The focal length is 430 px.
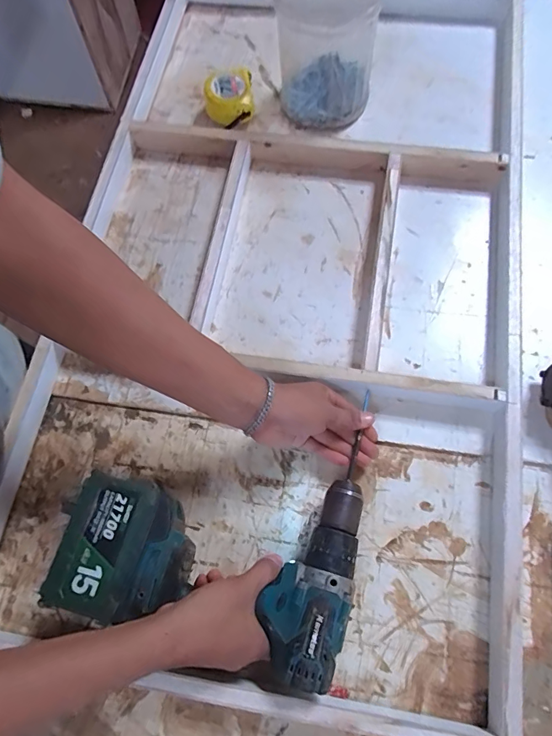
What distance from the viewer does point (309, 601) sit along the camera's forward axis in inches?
14.41

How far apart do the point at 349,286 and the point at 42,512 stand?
0.48 m

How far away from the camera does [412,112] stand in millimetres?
763

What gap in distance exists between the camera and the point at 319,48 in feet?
2.42

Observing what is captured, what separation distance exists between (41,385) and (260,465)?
28.9 centimetres

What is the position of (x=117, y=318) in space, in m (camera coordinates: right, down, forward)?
(-0.128, -0.035, 0.356)

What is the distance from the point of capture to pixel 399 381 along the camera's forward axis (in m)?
0.50

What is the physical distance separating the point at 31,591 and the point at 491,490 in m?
0.53

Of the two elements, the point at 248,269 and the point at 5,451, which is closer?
the point at 5,451

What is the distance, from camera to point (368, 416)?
0.48 m

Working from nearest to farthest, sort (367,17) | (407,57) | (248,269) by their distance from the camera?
1. (248,269)
2. (367,17)
3. (407,57)

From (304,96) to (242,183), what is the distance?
0.575 feet

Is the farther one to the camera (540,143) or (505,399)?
(540,143)

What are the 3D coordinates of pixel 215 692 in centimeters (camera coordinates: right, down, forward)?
(-5.8, 30.8, 35.7)

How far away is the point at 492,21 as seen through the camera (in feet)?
2.74

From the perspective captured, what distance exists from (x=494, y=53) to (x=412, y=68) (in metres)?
0.15

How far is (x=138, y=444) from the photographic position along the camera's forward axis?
0.51 meters

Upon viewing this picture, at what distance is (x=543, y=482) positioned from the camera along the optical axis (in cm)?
46.8

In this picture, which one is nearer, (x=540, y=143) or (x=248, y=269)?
(x=248, y=269)

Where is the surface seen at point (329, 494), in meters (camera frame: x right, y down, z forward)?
(0.055, 0.136, 0.425)

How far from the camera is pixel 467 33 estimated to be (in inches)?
33.57

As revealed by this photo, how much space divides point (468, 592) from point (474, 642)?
0.05 m

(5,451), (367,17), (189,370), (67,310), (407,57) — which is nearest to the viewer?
(67,310)
